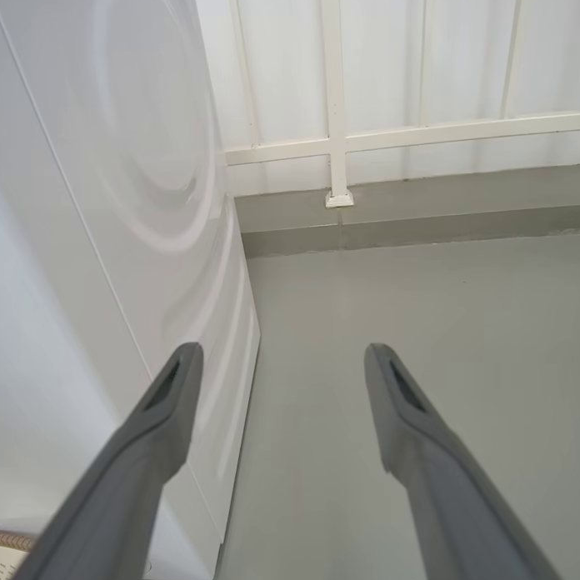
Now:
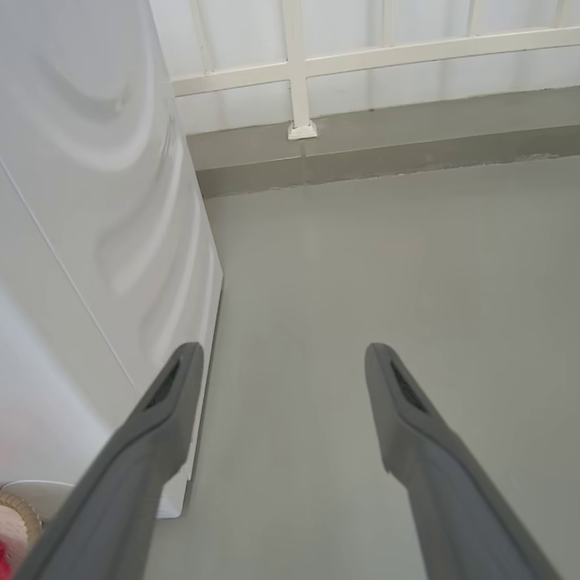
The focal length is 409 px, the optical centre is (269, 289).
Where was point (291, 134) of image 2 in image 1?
[328, 202]
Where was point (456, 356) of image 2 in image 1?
[492, 434]
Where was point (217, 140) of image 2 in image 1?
[259, 204]
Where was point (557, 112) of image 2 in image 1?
out of view
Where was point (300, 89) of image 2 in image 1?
[339, 162]
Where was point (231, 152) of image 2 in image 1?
[271, 217]
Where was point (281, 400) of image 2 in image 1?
[314, 468]
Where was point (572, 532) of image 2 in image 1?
out of view
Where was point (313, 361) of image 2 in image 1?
[347, 429]
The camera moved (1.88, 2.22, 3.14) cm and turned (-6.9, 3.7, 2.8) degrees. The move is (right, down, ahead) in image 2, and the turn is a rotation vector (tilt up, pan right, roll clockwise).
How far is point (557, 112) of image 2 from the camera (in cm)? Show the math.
Match in image 1: out of view, so can't triangulate
Depth ≈ 90.6 cm
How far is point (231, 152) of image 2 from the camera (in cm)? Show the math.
Match in image 1: (271, 217)
Lens distortion: small
Corrected for the turn = (271, 217) rotated by (6.9, -3.7, -2.8) degrees = (239, 165)
Disparity in y = 165 − 152 = 13 px
Pixels from centre = 165 − 289 = -124 px
Depth = (focal length × move down − pixels from centre × move ahead) / disparity = (409 × 2.22 − (-124) × 3.14) / 13 = (907.98 − (-389.36)) / 13 = 1297.34 / 13 = 99.8 cm
